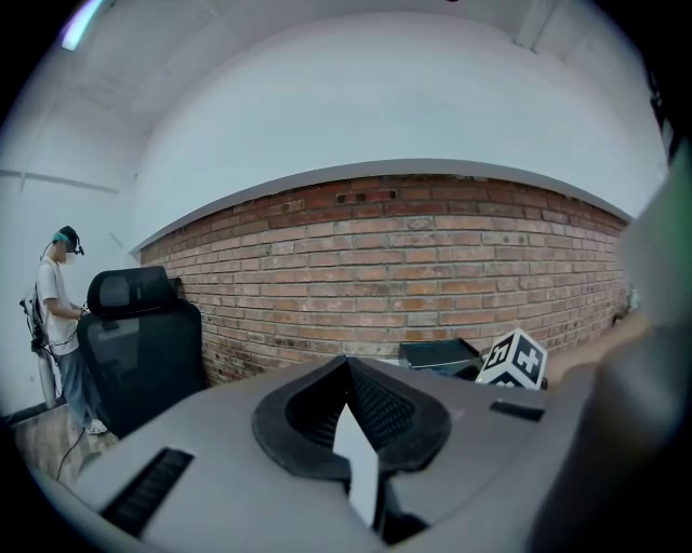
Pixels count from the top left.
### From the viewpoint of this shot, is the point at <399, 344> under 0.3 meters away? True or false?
False.

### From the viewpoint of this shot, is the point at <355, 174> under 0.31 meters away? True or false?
False.

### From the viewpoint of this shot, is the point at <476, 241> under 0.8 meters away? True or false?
True.

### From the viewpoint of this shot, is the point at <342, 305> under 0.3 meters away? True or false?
False.

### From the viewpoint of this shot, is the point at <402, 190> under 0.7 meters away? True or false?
True.

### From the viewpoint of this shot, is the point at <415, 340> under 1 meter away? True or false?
True.

